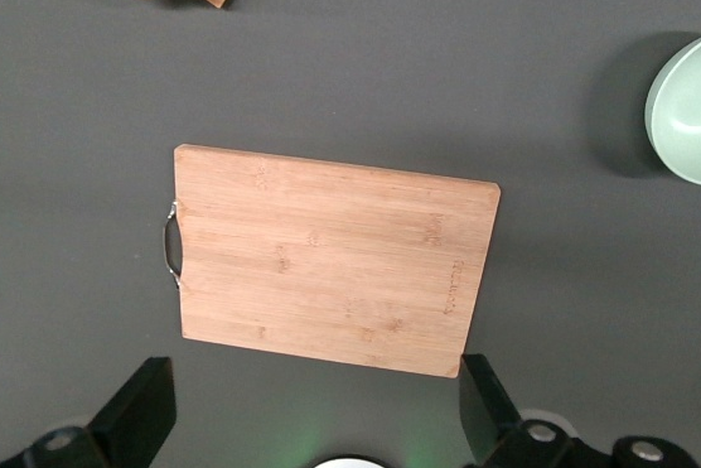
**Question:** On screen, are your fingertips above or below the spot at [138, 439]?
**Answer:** above

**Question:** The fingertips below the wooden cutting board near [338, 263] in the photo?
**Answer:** yes

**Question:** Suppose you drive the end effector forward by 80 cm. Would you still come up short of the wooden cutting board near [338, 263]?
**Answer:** no

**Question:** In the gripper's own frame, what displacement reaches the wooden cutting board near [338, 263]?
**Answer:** 0.2 cm to the left, 3.5 cm down, 35.9 cm forward

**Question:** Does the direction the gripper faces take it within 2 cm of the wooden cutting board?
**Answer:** no

